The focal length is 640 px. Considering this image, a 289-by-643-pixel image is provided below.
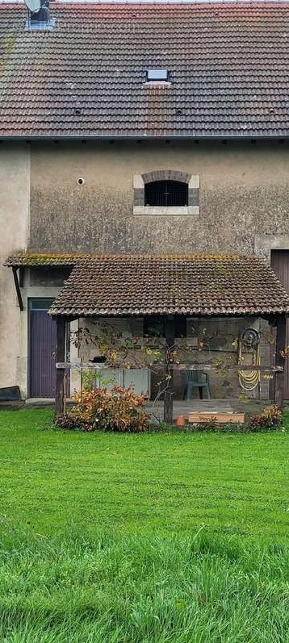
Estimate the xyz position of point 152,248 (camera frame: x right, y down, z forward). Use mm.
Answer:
(167, -1430, 12616)

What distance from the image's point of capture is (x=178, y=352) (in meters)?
12.5

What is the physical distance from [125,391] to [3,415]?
238 cm

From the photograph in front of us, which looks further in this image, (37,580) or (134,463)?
(134,463)

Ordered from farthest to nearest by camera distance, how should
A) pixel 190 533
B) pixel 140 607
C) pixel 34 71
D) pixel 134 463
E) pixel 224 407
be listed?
pixel 34 71
pixel 224 407
pixel 134 463
pixel 190 533
pixel 140 607

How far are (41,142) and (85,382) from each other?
17.1 feet

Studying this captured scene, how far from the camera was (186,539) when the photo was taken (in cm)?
443

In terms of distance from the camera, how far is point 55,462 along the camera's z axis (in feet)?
23.5

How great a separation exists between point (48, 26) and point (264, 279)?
28.0 ft

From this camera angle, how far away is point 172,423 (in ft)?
32.1

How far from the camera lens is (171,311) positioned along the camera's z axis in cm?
955

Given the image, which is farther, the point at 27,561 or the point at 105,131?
the point at 105,131

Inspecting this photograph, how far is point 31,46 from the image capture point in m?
14.4

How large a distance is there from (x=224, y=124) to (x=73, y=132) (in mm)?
2910

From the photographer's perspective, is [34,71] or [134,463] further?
[34,71]

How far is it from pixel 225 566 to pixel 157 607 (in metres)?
0.68

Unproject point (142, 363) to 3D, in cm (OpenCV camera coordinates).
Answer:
(-3, 65, 999)

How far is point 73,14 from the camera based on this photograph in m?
15.3

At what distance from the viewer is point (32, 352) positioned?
12789 millimetres

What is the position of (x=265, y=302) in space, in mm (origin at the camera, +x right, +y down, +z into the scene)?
(1856, -296, 9797)

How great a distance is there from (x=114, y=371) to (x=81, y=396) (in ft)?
6.27

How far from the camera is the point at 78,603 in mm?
3563

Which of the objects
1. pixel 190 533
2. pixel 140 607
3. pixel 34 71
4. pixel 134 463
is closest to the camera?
pixel 140 607
